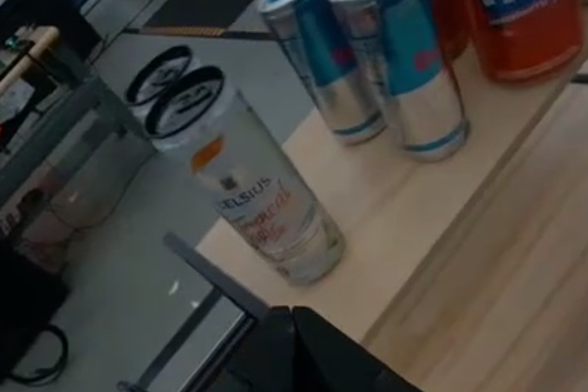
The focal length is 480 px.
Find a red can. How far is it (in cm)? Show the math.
Position in the image: (523, 6)
Edge pixels: (470, 28), (582, 28)
Size in the image = 582 − 470 = 112 px
Actual size ≈ 7.1 cm
Distance from the camera = focal length × actual size ÷ size in the image = 480 × 7.1 ÷ 112 = 30.4 cm
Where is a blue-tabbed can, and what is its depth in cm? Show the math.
Position in the image: (381, 2)
Edge pixels: (367, 75), (441, 52)
Size in the image = √((441 − 367)² + (75 − 52)²) = 77 px
Actual size ≈ 4.5 cm
Distance from the camera = focal length × actual size ÷ size in the image = 480 × 4.5 ÷ 77 = 28.1 cm
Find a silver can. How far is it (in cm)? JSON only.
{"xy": [205, 125], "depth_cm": 24.7}
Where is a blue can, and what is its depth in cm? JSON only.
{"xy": [294, 6], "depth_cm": 31.7}
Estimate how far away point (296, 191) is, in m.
0.30
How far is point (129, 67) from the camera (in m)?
3.80
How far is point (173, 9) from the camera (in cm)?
398.9
